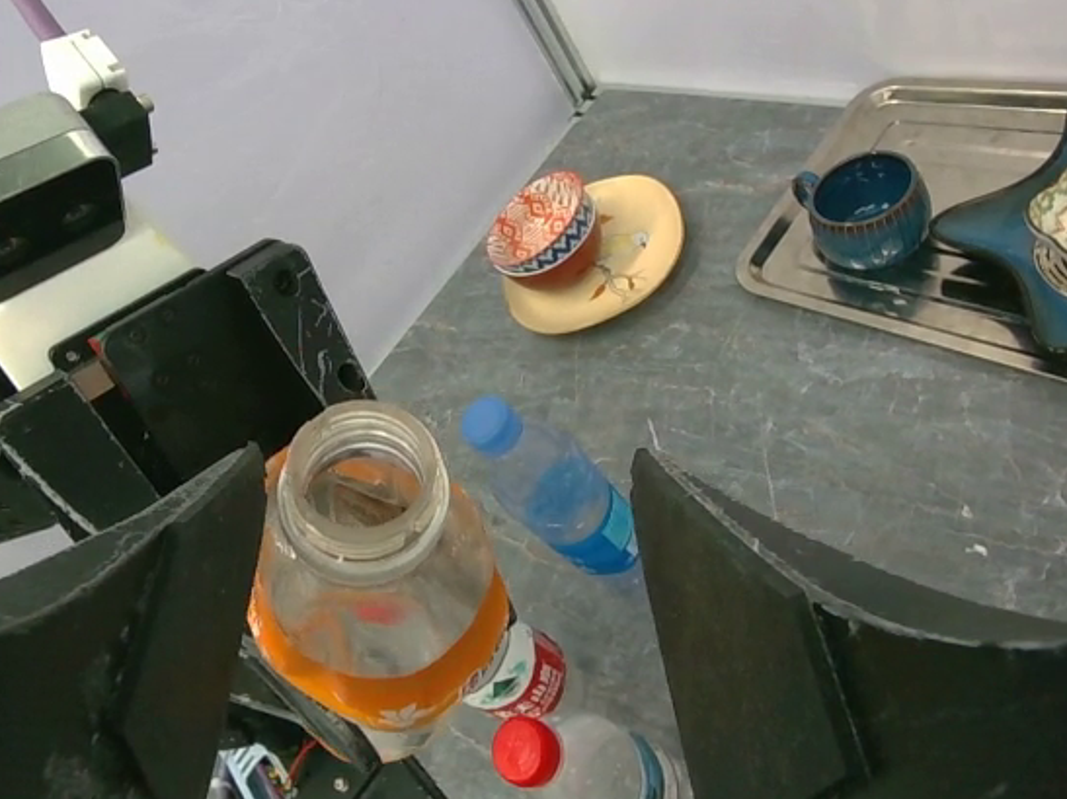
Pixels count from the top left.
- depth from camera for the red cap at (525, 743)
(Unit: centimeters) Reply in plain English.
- The red cap at (525, 743) appears at a camera distance of 37.3 cm.
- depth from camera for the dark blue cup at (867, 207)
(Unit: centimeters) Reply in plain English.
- The dark blue cup at (867, 207) appears at a camera distance of 61.2 cm.
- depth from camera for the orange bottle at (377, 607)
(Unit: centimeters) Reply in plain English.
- The orange bottle at (377, 607) appears at a camera distance of 14.3 cm.
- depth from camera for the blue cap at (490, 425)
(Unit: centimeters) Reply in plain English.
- The blue cap at (490, 425) appears at a camera distance of 44.1 cm.
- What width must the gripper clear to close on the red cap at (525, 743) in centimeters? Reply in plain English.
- The red cap at (525, 743) is roughly 3.4 cm across.
